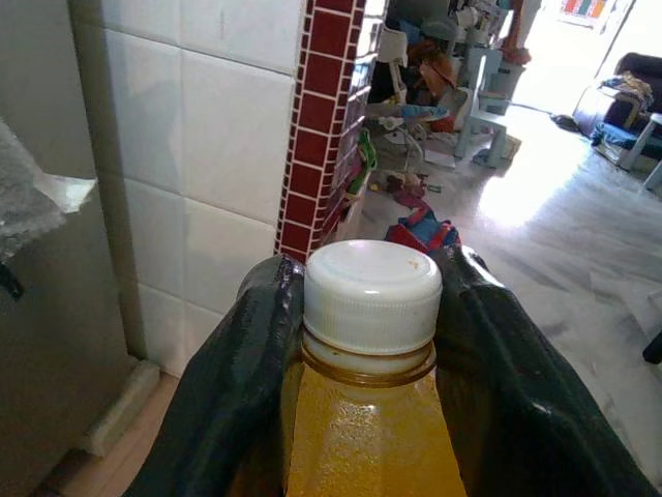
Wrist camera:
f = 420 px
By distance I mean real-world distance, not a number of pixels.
est. distance point column 178, row 196 to point column 222, row 32 = 11.0 inches
est. distance point column 216, row 66 to point column 401, row 401 = 23.5 inches
est. distance point column 196, row 165 to point column 166, row 357 = 19.8 inches
camera depth of point column 126, row 107 = 26.0 inches
